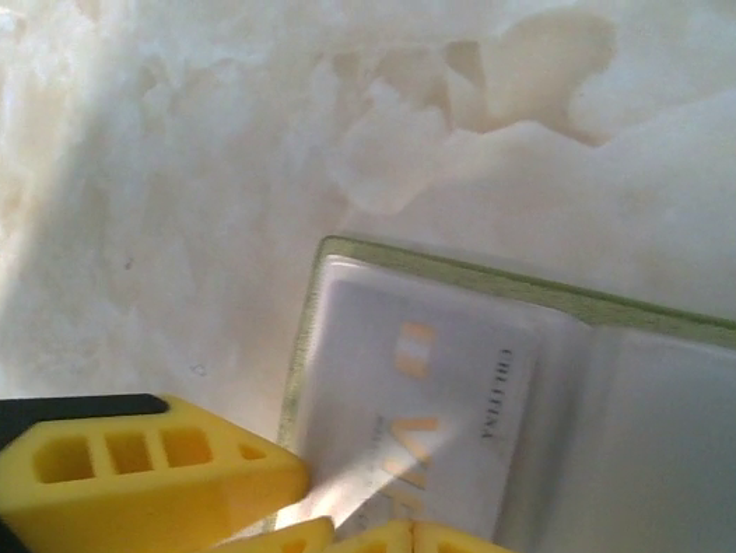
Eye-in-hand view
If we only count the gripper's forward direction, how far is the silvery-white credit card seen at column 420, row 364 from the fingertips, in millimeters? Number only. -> 36
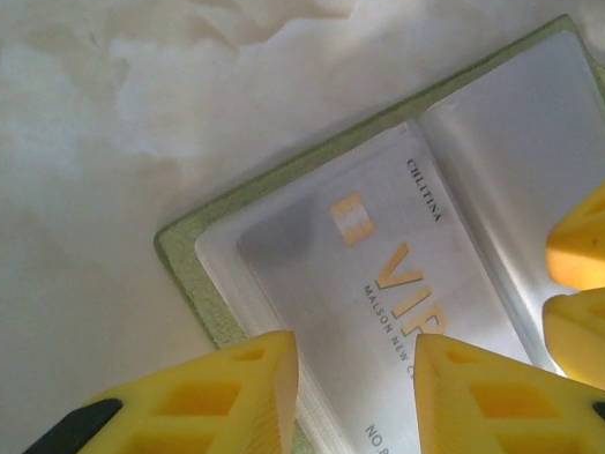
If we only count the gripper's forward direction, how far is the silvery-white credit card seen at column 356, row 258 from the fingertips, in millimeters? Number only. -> 27
